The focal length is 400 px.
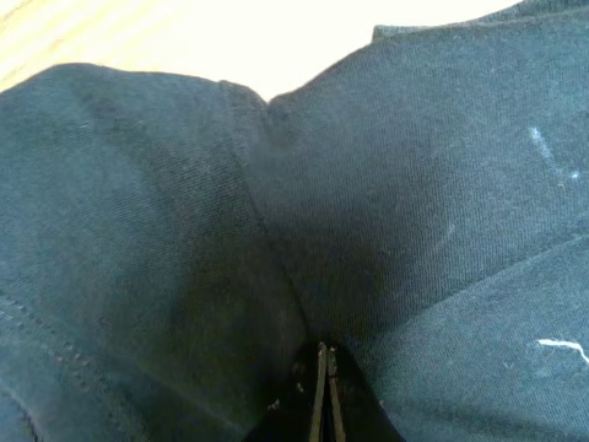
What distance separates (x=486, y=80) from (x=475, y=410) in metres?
0.085

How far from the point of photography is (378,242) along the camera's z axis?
10.1cm

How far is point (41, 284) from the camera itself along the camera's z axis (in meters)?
0.112

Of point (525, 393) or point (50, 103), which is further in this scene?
point (50, 103)

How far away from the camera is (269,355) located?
0.105 metres

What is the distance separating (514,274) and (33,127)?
13.5 cm

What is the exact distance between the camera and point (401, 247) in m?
0.100

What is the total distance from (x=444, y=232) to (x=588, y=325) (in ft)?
0.139

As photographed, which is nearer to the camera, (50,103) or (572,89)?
(572,89)

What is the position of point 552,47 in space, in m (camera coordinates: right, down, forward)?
(0.066, -0.044, 0.096)

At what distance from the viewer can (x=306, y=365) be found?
0.259 feet

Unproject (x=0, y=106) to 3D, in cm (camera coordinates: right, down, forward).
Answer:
(-8.2, -3.2, 11.9)

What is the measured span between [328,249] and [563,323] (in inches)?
2.43

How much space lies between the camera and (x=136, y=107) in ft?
0.367

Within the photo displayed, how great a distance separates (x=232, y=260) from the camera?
0.108 meters

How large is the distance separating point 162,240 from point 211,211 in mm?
15

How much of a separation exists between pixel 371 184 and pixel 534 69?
0.168ft

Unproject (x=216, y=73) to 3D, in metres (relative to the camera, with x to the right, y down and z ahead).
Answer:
(-0.021, -0.040, 0.111)

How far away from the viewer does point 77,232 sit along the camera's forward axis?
0.364 feet

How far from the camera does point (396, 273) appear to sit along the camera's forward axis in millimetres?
100

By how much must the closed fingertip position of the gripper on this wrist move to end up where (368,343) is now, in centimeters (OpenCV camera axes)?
(1.2, -0.3, 0.5)

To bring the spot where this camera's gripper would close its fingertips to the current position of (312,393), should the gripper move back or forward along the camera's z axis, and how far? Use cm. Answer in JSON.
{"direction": "back", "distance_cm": 2.6}

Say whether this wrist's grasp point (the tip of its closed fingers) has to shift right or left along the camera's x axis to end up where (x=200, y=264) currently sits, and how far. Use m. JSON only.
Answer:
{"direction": "left", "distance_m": 0.032}

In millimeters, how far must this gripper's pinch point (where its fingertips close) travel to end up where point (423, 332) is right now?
26
